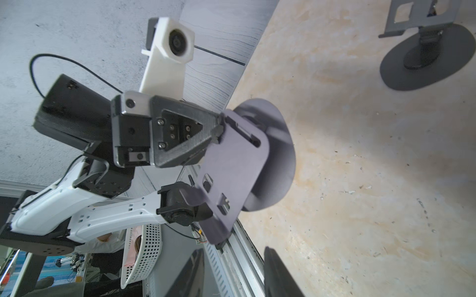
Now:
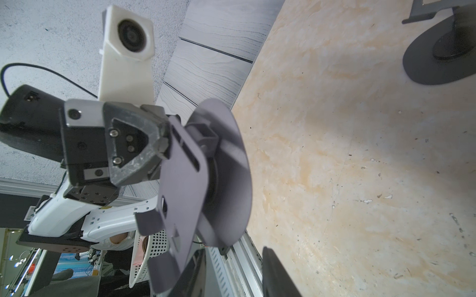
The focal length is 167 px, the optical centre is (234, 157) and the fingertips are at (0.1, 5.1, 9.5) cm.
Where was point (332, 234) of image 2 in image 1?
[320, 222]
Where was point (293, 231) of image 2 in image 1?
[286, 222]
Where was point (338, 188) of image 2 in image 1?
[325, 182]
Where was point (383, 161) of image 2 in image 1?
[364, 157]
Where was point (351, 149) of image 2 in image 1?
[337, 146]
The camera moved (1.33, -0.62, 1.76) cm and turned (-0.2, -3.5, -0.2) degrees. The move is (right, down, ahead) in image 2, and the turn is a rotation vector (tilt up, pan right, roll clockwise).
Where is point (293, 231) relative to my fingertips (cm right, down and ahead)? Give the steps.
Same point in image 1: (286, 222)
Lens distortion: small
Without the rotation = (286, 222) rotated by (0.2, 3.5, 0.2) degrees = (297, 223)
Disparity in y = 223 − 231 = -8 px, too small to triangulate
Estimated depth ≈ 27.8 cm
Right of the camera ≈ 9.8 cm
Down from the camera ≈ 11.4 cm
From the fingertips = (right, down, depth) − fingertips = (9.8, 11.4, 27.8) − (0.1, 5.1, 9.5) = (9.7, 6.3, 18.3) cm
Is that point where the fingertips would close? no
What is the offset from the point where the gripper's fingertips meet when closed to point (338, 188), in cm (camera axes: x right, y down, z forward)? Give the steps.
Same point in image 1: (325, 182)
Lens distortion: small
Without the rotation = (325, 182) rotated by (0.2, 3.5, 0.2) degrees = (339, 183)
Disparity in y = 183 − 188 = -5 px, too small to triangulate
Estimated depth ≈ 24.3 cm
Right of the camera ≈ 15.1 cm
Down from the camera ≈ 4.2 cm
From the fingertips = (right, down, depth) − fingertips = (15.1, 4.2, 24.3) − (0.1, 5.1, 9.5) = (15.0, -0.9, 14.8) cm
Is that point where the fingertips would close? no
